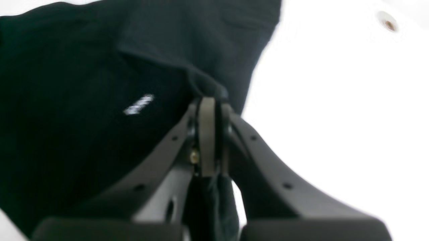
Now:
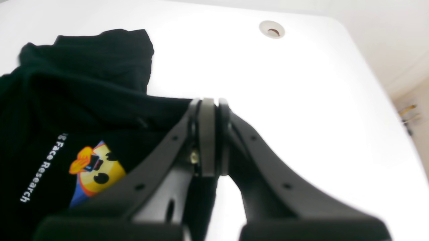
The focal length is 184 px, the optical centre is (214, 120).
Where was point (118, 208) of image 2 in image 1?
on the gripper
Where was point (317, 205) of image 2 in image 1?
on the gripper
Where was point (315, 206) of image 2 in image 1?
on the gripper
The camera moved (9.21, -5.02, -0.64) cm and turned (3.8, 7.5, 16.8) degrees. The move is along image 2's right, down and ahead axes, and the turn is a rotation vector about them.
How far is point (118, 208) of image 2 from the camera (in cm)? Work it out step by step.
In image 1: it moves with the camera, so can't triangulate
Depth: about 5.0 cm
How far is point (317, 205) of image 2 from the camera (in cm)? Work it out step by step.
In image 1: it moves with the camera, so can't triangulate
Depth: about 5.1 cm
